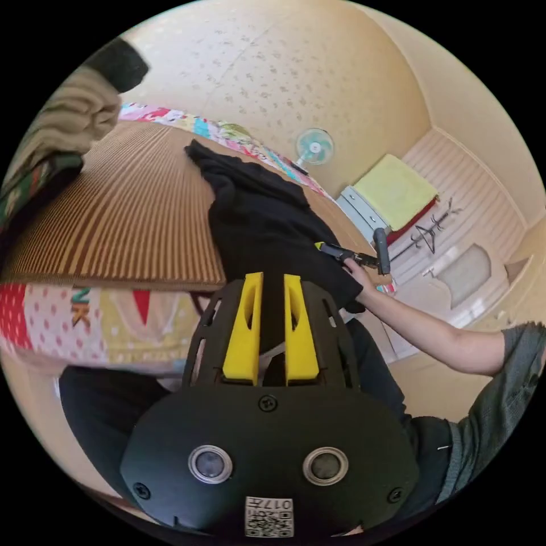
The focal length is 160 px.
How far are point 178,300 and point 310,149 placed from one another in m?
1.789

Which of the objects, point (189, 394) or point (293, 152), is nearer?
point (189, 394)

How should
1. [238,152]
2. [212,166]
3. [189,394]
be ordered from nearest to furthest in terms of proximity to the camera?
[189,394], [212,166], [238,152]

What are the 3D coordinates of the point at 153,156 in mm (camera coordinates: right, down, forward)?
(-323, -323, 272)

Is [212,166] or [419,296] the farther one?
[419,296]

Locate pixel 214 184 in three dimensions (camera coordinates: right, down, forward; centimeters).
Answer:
(-15.1, -23.1, 34.0)

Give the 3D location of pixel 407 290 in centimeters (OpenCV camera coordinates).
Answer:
(200.1, 17.9, 194.9)

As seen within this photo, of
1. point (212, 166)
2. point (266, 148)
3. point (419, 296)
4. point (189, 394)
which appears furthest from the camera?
point (419, 296)

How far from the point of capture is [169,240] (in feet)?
0.635

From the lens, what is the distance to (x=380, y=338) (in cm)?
195.5

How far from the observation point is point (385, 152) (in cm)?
167.6

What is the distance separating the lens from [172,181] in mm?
264

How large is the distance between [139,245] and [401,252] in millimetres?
2751

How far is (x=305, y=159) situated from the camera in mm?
1399

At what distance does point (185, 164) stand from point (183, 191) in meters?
0.163

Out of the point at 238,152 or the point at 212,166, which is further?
the point at 238,152

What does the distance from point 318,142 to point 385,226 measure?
134.4 cm

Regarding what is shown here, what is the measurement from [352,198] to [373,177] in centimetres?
53.8

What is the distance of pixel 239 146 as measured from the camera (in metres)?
0.860

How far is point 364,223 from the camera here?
6.536 ft

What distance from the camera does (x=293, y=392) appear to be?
4.9 centimetres

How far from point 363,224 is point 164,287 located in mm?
2431

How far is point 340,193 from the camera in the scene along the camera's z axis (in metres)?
2.251
